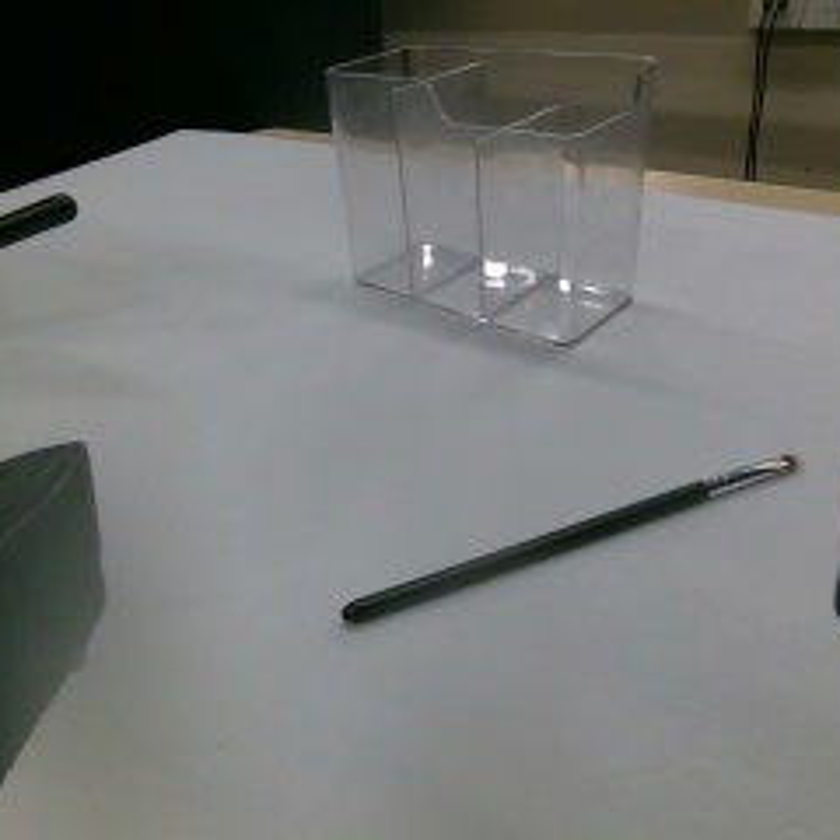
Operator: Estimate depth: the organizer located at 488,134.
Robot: 28.2 centimetres
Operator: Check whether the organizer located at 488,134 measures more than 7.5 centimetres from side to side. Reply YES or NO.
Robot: YES
